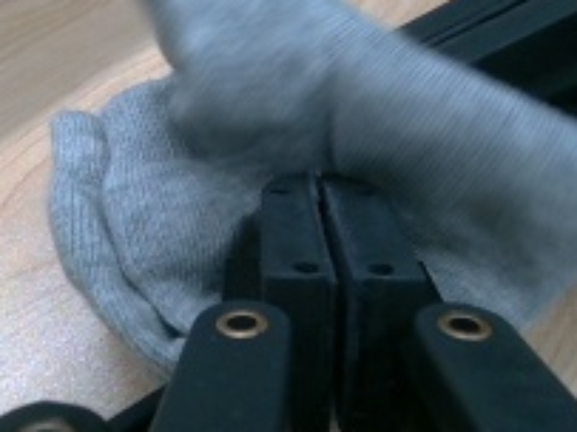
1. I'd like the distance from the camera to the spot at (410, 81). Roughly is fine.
approx. 8 cm
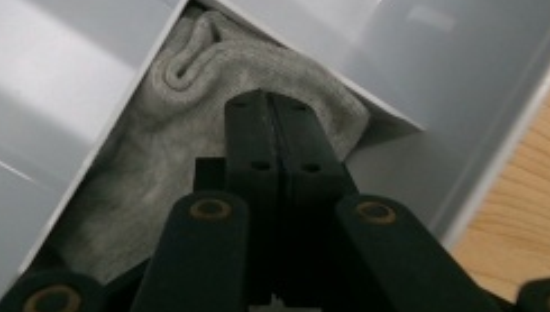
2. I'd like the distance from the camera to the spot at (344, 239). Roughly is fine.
approx. 7 cm
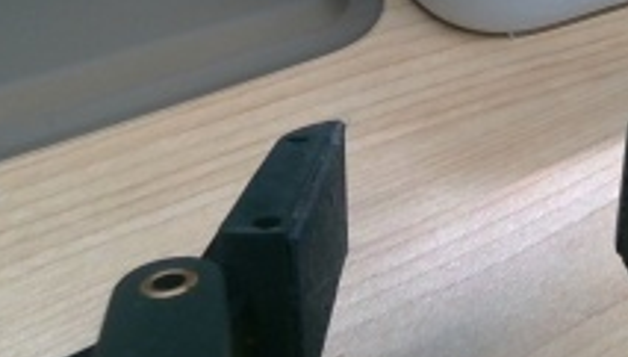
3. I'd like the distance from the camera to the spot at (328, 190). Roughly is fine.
approx. 9 cm
